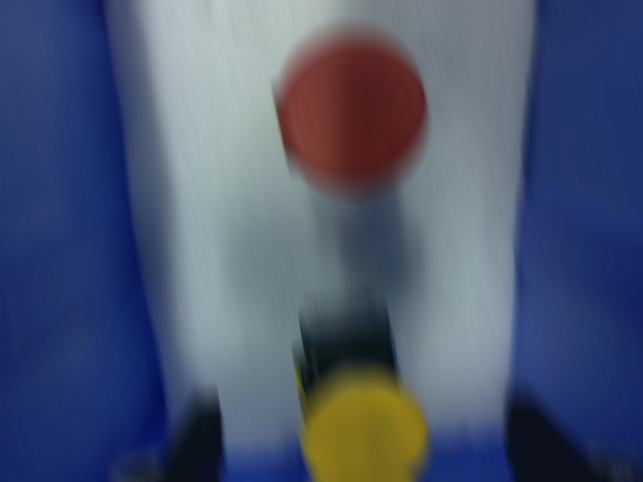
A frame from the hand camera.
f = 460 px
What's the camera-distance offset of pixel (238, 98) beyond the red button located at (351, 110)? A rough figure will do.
about 7 centimetres
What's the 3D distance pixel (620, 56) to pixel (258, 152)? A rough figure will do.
about 13 centimetres
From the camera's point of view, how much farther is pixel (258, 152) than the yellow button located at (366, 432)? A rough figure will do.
about 5 centimetres
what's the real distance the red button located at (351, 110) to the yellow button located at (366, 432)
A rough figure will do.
about 9 centimetres
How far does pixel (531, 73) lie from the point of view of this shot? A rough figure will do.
about 19 centimetres
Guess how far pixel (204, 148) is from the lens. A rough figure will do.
about 19 centimetres
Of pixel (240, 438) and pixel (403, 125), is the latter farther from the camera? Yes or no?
no
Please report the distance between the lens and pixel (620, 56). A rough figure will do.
about 15 centimetres
